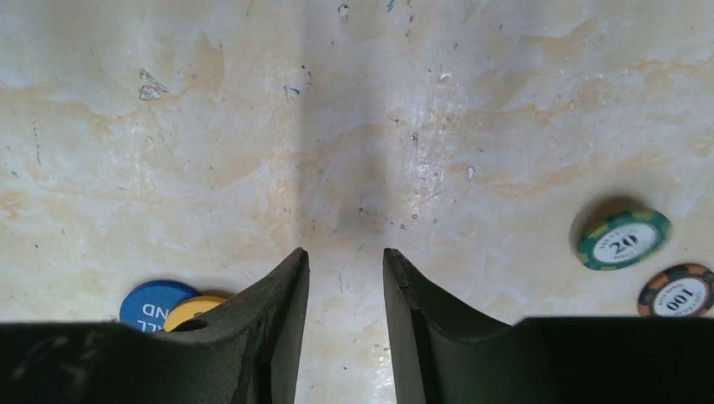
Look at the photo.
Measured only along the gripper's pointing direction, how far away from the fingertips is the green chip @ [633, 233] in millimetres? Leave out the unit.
19
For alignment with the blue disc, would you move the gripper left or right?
left
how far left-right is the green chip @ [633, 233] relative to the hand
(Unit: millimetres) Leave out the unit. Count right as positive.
135
